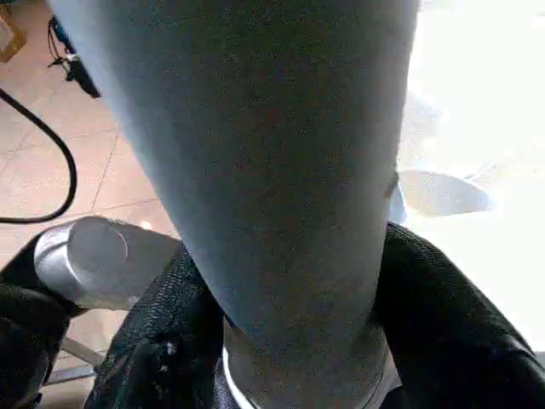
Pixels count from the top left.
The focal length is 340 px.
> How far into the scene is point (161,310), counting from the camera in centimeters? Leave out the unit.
6.8
